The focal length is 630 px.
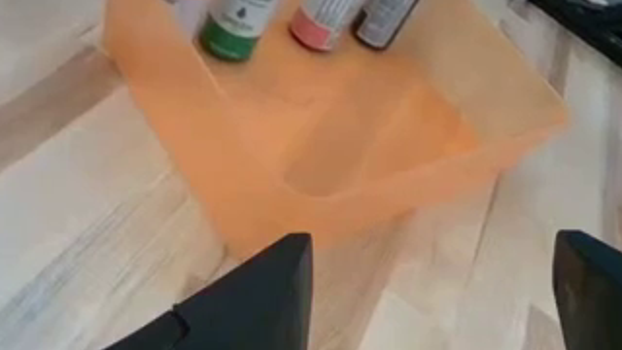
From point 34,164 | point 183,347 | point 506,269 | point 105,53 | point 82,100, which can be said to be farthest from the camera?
point 506,269

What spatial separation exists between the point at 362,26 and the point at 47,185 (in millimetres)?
263

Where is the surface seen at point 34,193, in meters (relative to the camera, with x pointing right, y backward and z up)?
(-0.119, -0.288, -0.008)

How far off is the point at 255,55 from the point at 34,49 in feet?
0.431

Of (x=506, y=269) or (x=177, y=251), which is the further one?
(x=506, y=269)

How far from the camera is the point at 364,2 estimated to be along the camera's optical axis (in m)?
0.467

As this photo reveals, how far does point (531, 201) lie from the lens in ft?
1.477

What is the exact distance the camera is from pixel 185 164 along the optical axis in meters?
0.320

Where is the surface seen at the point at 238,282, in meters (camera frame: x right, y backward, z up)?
(-0.009, -0.086, -0.014)

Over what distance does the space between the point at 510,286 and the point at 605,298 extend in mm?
314

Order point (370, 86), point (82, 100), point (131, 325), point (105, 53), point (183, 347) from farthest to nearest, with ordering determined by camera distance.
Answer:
point (370, 86) → point (105, 53) → point (82, 100) → point (131, 325) → point (183, 347)

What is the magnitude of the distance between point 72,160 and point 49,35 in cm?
8.6

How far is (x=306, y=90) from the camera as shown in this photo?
1.366 feet

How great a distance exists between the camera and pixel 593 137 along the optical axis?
560mm

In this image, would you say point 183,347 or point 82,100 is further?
point 82,100

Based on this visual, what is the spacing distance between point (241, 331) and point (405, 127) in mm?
377

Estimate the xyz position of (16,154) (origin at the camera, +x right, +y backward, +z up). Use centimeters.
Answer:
(-13.0, -29.7, 0.9)

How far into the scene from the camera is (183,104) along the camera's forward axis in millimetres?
303

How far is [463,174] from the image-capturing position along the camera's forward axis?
0.372 metres

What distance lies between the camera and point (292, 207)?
265 mm

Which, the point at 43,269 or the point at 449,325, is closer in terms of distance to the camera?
the point at 43,269

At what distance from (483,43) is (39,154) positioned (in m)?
0.304

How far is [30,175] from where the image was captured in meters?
0.293
